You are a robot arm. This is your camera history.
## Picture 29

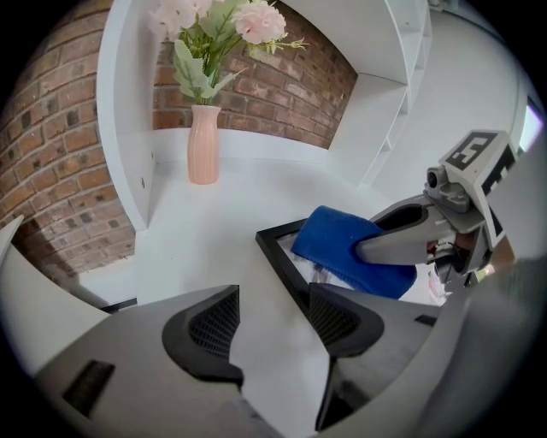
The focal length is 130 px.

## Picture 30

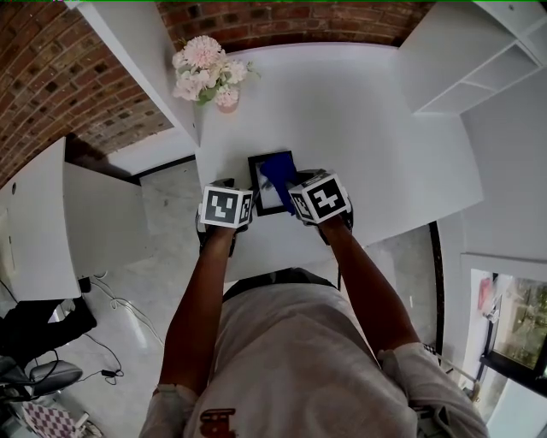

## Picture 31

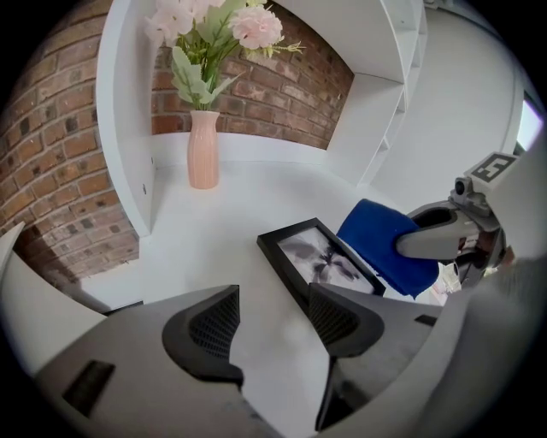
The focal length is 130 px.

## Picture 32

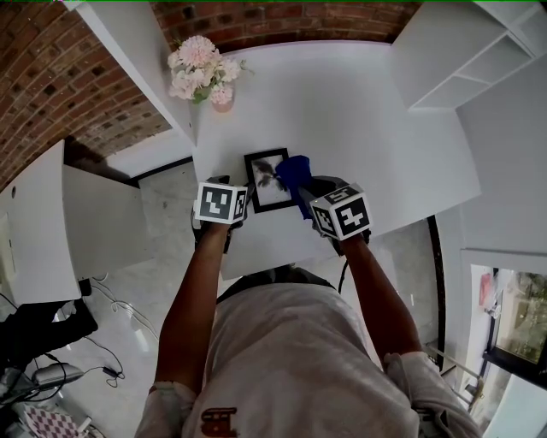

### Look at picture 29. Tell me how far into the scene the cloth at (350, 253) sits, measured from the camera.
13 cm.

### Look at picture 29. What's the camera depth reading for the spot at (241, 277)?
12 cm.

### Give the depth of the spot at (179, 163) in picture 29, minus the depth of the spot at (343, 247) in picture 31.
8 cm.

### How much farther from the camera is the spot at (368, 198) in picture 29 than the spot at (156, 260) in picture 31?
32 cm.

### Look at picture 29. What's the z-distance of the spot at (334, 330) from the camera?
5 cm.

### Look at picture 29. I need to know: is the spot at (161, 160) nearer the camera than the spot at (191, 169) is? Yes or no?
No.

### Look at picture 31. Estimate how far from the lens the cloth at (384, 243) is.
12 cm.

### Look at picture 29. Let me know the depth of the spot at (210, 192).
20 cm.

